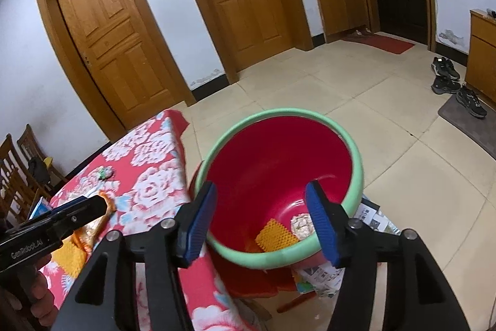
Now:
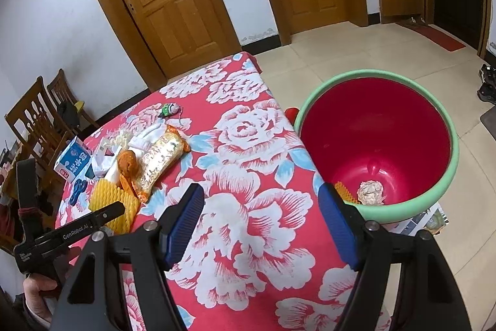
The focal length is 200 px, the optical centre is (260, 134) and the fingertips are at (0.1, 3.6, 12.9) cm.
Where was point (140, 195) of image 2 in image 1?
[86, 247]
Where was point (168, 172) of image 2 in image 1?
[103, 228]
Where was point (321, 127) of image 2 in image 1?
[234, 173]
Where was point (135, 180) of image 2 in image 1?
[81, 236]
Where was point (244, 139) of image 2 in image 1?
[148, 199]
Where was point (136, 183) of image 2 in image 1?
[82, 238]
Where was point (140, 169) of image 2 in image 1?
[83, 227]
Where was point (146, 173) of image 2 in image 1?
[87, 230]
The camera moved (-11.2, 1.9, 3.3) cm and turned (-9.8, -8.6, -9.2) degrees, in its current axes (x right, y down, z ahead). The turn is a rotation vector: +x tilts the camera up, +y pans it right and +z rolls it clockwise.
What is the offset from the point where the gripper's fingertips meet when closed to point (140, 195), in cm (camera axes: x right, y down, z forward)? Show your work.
In image 1: (86, 247)
Lens distortion: too large to triangulate
Depth by eye ≈ 21.8 cm
Right of the camera ≈ -15.6 cm
Down from the camera ≈ 8.0 cm
Offset = (right, down, depth) - fingertips = (-15.6, 8.0, 21.8) - (0.1, 3.6, 12.9) = (-15.7, 4.4, 8.9) cm
Between the fingers? no
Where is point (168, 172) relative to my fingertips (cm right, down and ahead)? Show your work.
In image 1: (103, 228)
Lens distortion: too large to triangulate
Depth by eye ≈ 24.6 cm
Right of the camera ≈ -12.3 cm
Down from the camera ≈ 5.1 cm
Offset = (right, down, depth) - fingertips = (-12.3, 5.1, 24.6) - (0.1, 3.6, 12.9) = (-12.4, 1.5, 11.7) cm
Between the fingers? no
